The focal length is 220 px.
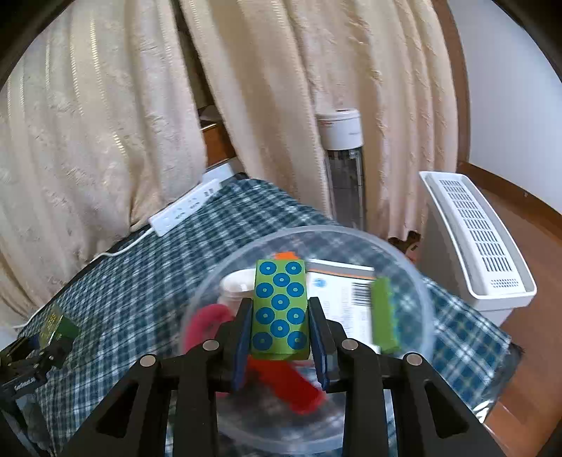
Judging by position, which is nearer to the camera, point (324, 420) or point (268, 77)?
point (324, 420)

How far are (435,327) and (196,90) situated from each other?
2.447ft

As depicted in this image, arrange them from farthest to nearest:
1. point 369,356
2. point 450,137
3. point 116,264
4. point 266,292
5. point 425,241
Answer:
point 450,137 → point 425,241 → point 116,264 → point 266,292 → point 369,356

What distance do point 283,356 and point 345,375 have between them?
0.041m

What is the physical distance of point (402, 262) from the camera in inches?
7.13

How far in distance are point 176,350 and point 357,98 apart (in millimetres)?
831

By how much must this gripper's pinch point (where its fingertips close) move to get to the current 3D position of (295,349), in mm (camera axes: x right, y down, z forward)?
(5, 13, -31)

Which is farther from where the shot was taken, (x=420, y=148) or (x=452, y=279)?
(x=420, y=148)

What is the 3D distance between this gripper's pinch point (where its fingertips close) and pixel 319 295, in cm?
5.8

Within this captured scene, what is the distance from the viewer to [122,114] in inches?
13.01

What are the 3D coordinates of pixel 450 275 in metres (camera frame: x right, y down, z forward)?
(0.427, 0.070, 0.426)

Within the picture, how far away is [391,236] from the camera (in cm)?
111.2

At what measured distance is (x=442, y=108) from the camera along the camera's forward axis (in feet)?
2.233

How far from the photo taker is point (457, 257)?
1.117ft

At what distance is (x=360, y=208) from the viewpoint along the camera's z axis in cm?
65.9

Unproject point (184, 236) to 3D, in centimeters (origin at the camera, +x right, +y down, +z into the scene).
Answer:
(-19.2, -2.2, 39.5)

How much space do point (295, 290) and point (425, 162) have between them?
1088 millimetres

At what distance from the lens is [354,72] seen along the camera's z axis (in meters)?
0.519

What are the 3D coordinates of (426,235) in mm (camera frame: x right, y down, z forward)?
(537, -46, 678)

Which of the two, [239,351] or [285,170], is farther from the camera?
[285,170]

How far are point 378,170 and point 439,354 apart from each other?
2.405 ft

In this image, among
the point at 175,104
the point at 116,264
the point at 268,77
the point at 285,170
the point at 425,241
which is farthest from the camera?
the point at 425,241

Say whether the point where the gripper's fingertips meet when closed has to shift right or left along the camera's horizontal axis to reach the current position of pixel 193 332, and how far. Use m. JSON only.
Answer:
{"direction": "left", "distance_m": 0.075}

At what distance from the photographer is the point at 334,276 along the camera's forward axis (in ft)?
0.634

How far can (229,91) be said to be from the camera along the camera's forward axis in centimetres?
42.5

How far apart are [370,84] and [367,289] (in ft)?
2.267

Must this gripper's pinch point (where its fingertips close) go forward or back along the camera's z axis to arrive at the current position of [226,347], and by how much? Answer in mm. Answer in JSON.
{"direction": "back", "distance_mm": 53}
